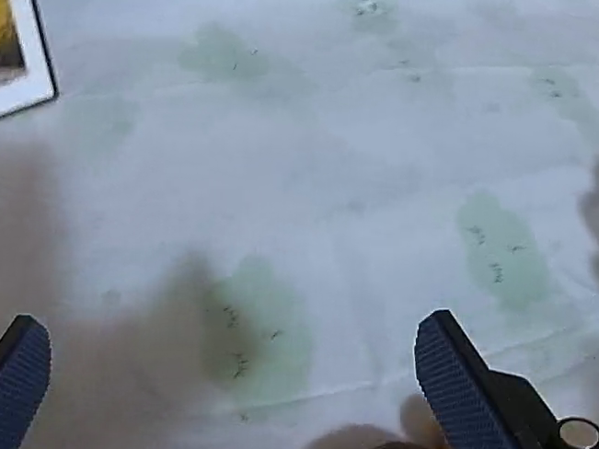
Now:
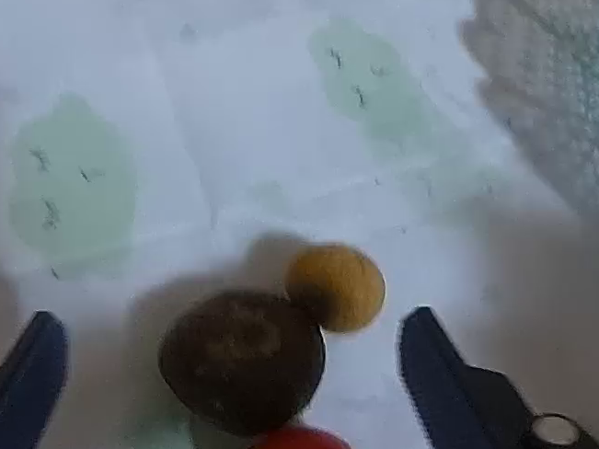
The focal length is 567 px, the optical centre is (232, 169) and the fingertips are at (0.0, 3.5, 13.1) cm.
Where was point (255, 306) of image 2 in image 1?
out of view
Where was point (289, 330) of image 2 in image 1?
out of view
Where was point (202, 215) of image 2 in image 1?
[368, 376]
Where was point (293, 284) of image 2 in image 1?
[437, 440]
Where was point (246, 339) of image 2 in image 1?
out of view
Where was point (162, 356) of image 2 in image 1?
out of view
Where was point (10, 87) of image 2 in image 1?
[196, 242]
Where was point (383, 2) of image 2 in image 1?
[517, 176]
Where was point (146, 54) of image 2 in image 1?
[313, 219]
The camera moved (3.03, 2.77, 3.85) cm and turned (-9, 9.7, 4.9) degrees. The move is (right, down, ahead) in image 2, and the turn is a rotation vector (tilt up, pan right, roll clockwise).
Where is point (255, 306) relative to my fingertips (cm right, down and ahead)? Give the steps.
Match in image 1: out of view, so can't triangulate
Depth ~ 14.2 cm
Right of the camera = (x - centre x) * depth / focal length = (255 - 232) * 14.2 / 567 = 0.6 cm
Down from the camera = (y - centre y) * depth / focal length = (306 - 169) * 14.2 / 567 = 3.4 cm
From the fingertips = (right, down, depth) - fingertips = (0.6, 3.4, 14.2) - (0.0, 3.5, 13.1) = (0.6, -0.1, 1.1) cm
Between the fingers? maybe
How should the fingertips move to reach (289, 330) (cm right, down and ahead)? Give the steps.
Match in image 1: out of view, so can't triangulate
Depth ~ 13.8 cm
Right of the camera = (x - centre x) * depth / focal length = (289 - 232) * 13.8 / 567 = 1.4 cm
Down from the camera = (y - centre y) * depth / focal length = (330 - 169) * 13.8 / 567 = 3.9 cm
From the fingertips = (right, down, depth) - fingertips = (1.4, 3.9, 13.8) - (0.0, 3.5, 13.1) = (1.4, 0.4, 0.7) cm
Between the fingers? maybe
